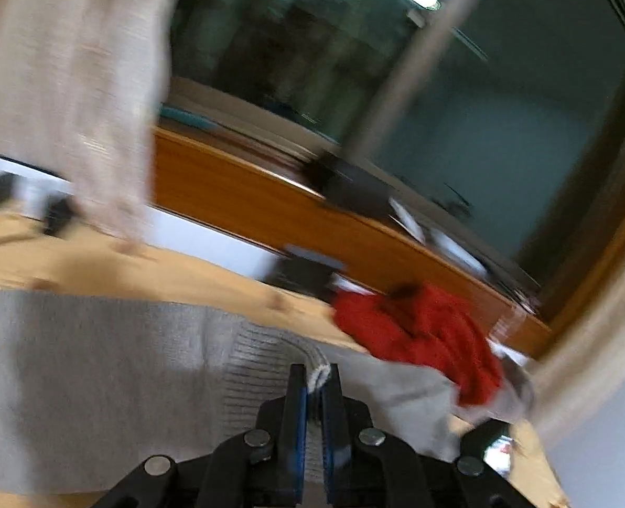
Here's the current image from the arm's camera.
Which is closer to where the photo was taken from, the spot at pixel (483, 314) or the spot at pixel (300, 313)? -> The spot at pixel (300, 313)
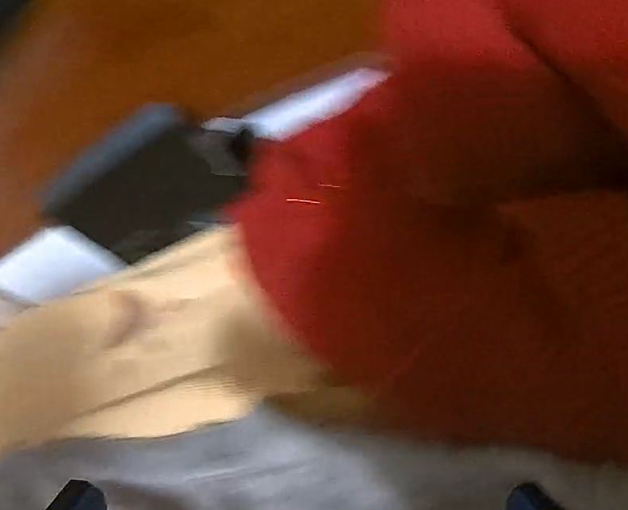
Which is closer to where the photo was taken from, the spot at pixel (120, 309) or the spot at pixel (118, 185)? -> The spot at pixel (118, 185)
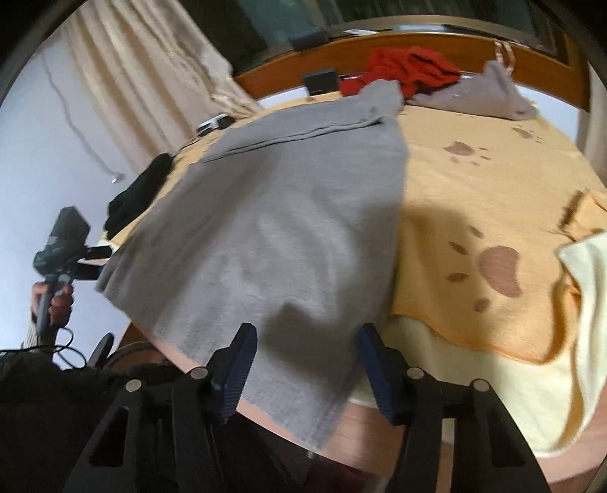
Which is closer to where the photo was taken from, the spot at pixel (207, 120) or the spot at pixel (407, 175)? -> The spot at pixel (407, 175)
